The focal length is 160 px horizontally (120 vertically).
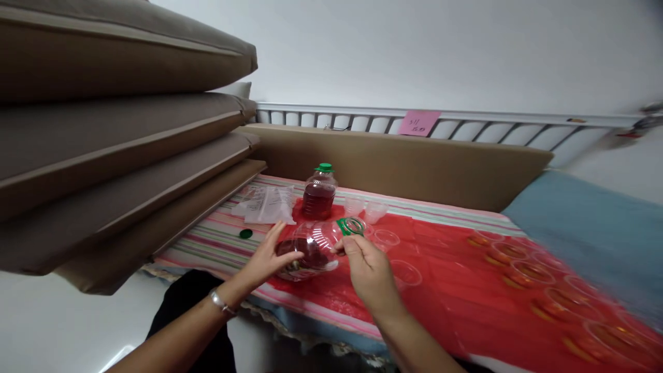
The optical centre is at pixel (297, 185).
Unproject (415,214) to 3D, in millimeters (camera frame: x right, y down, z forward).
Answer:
(497, 163, 685)

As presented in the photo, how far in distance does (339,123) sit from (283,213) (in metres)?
0.741

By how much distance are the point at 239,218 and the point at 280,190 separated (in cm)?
23.0

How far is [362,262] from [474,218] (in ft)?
2.788

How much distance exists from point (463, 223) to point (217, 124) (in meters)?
1.027

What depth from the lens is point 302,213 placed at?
2.228 feet

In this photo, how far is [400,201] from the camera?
0.796 m

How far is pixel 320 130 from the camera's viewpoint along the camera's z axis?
852mm

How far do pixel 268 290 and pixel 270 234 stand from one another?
221 mm

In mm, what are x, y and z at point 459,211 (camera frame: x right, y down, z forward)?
(758, 162, 761)

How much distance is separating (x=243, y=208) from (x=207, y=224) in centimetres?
14.4

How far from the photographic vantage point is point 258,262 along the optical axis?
0.874 feet

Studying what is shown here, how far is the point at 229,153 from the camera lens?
0.657 meters

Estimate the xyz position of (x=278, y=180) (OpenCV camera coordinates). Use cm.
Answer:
(-11.2, -3.6, 93.7)

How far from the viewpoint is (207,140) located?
538 mm

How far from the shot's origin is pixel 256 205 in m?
0.668

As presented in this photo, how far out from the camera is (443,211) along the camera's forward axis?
2.399ft

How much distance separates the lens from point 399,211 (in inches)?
27.15
